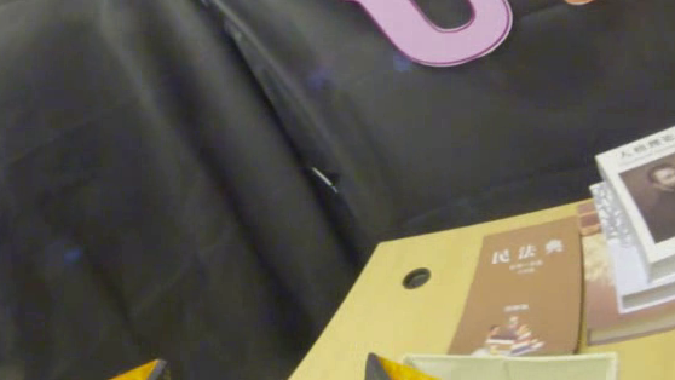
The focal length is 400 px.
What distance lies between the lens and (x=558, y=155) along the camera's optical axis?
0.774 metres

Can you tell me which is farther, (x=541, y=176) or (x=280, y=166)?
(x=280, y=166)

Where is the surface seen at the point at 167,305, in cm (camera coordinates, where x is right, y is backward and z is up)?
(-33.1, -70.2, -26.3)

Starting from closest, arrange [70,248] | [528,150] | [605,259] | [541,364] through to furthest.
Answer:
[541,364]
[605,259]
[70,248]
[528,150]

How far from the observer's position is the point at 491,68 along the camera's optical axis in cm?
75.4

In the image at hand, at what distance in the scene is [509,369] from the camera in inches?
11.13

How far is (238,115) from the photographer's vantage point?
91.3 centimetres

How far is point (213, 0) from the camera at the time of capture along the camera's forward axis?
3.006 feet

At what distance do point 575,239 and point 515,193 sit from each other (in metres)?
0.361

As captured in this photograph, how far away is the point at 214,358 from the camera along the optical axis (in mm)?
738

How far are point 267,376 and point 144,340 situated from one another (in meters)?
0.319

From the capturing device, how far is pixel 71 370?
1.711 ft

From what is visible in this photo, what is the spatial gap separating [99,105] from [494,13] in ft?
2.741

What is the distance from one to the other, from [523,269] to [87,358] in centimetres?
75.3

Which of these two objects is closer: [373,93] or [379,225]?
[373,93]

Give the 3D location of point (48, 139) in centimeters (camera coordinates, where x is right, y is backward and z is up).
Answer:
(-54.5, -61.1, 12.2)

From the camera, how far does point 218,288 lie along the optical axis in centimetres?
79.3

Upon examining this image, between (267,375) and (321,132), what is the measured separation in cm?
68.4

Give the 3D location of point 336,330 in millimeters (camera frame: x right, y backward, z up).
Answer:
(6, -682, -292)

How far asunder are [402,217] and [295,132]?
1.244ft

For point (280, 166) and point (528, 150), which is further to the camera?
point (280, 166)

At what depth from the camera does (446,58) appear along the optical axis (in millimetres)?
795

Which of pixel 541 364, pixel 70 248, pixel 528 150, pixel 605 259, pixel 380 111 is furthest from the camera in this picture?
pixel 380 111
